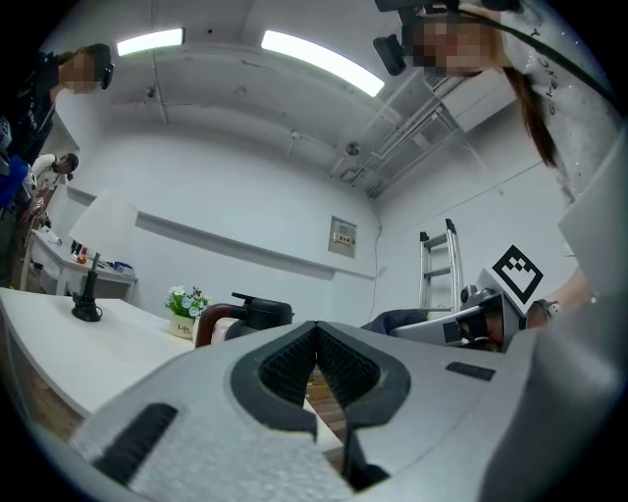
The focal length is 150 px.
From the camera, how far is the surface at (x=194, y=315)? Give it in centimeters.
About 40.5 centimeters.
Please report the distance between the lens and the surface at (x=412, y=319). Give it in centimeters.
About 14.4 centimeters.
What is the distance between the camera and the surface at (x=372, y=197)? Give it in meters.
About 2.794 meters.
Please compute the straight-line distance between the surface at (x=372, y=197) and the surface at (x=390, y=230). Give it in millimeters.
About 915 millimeters.
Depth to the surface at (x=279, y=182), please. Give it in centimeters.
About 197.8 centimeters.
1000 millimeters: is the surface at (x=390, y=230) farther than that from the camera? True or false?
True.
